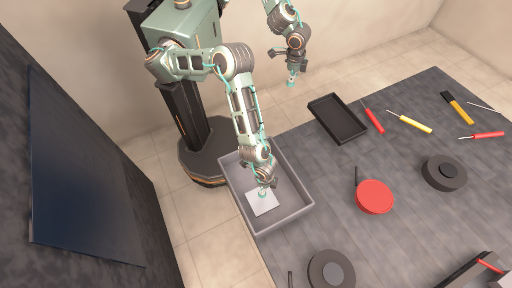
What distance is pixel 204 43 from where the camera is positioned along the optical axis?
99.9 cm

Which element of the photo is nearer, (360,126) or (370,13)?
(360,126)

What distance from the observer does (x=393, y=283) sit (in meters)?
0.917

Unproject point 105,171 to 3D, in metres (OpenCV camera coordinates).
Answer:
(-0.669, 0.122, 1.070)

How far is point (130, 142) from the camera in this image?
7.035ft

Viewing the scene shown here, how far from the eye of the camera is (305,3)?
6.248 feet

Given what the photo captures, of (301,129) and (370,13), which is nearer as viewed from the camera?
(301,129)

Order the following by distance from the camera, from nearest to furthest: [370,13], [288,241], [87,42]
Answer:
[288,241], [87,42], [370,13]

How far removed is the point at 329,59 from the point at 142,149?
209.1 cm

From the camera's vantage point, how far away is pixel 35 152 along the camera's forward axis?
661 millimetres

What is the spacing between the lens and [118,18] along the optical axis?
138.6 cm

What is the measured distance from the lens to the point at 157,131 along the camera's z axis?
220.4cm

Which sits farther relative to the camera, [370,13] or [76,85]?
[370,13]

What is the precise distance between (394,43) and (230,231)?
279.5 centimetres

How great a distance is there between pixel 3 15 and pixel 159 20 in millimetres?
913

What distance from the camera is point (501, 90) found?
2.429 meters

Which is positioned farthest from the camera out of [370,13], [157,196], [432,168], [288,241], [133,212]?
[370,13]

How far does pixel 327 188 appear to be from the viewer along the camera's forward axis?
1.120 meters

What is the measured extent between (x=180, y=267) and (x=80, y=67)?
4.697 feet

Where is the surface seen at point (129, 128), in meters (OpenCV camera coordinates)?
(-1.077, -0.132, 2.051)

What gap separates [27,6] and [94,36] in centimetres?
29.0

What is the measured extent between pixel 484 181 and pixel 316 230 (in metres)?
0.845

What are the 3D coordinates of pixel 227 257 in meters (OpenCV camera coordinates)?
(-0.195, 0.775, 1.644)
